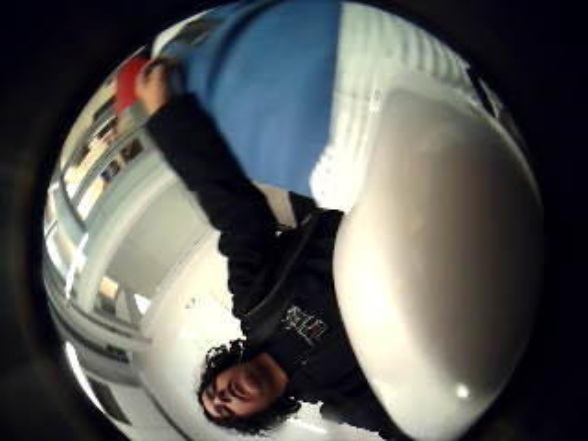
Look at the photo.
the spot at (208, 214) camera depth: 0.27 metres
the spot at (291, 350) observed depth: 0.26 metres
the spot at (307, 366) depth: 0.24 metres
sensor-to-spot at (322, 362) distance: 0.23 metres
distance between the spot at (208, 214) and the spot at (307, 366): 0.39 metres
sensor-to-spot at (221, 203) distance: 0.25 metres
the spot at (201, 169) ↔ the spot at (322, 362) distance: 0.43 metres
